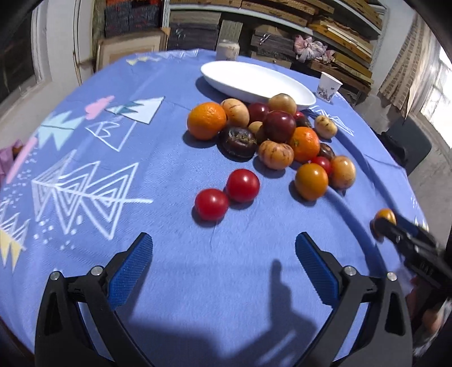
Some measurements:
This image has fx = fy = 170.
Between the paper cup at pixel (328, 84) and the red tomato at pixel (242, 185), the bigger one in real life is the paper cup.
If the robot picked up the paper cup, it would carry it to the white plate at pixel (250, 83) by moving it to the left in the frame.
Relative to the white plate at pixel (250, 83), the red tomato at pixel (242, 185) in camera depth is closer.
To reach the paper cup, the orange fruit at pixel (206, 119) would have to move horizontally in the image, toward the right.
Pushing the white plate at pixel (250, 83) to the orange fruit at pixel (206, 119) moves it, in depth from the camera, closer
